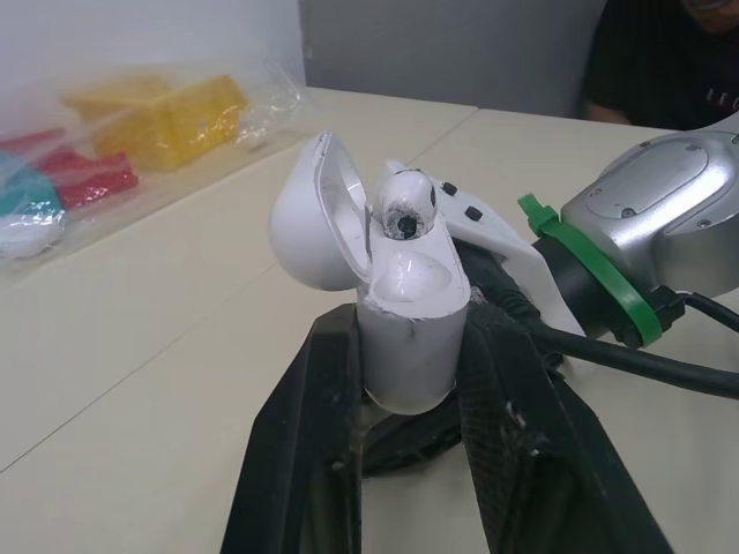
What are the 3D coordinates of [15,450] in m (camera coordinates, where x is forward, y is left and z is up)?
(0.210, 0.168, -0.082)

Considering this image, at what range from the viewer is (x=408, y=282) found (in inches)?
3.14

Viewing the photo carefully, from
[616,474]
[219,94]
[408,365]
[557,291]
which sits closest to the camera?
[616,474]

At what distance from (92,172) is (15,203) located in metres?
0.065

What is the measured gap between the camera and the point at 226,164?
505mm

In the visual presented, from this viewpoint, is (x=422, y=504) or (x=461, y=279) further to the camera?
(x=422, y=504)

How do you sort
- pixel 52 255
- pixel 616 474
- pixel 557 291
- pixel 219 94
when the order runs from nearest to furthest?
1. pixel 616 474
2. pixel 557 291
3. pixel 52 255
4. pixel 219 94

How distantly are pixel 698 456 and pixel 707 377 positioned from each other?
4.34 inches

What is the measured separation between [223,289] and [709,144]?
27.6cm

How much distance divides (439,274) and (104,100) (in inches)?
20.17

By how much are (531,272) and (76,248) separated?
1.210 feet

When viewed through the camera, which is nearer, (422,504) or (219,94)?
(422,504)

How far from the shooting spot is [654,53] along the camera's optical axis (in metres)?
0.859

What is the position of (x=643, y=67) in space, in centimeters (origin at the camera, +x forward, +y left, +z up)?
(86.7, -52.2, 40.4)

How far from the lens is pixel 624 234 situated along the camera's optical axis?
0.539 feet

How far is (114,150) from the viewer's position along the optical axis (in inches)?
17.69

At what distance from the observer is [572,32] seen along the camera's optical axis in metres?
0.850

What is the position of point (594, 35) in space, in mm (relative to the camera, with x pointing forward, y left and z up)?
(851, -418, 458)

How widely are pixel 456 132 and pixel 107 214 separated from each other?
1.296 ft

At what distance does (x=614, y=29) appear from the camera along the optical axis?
34.03 inches

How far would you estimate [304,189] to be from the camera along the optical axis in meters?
0.080

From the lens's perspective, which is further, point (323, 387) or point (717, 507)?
point (717, 507)

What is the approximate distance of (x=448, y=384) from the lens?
87 millimetres
